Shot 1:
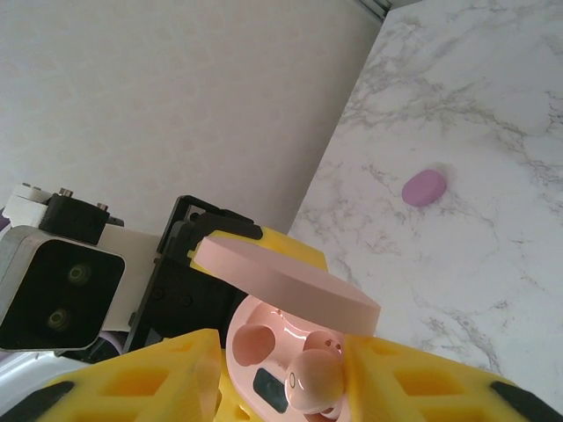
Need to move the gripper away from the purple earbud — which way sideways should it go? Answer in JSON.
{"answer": "left"}
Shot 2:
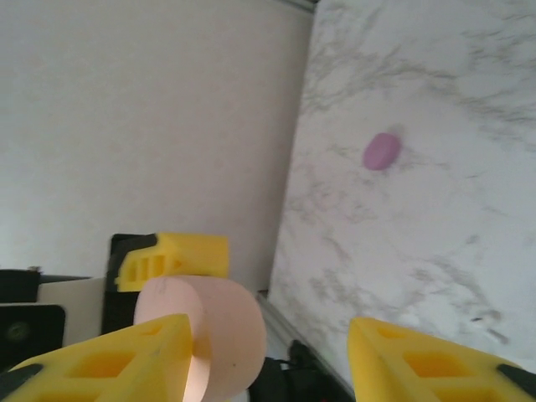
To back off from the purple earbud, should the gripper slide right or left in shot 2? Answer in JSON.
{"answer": "left"}
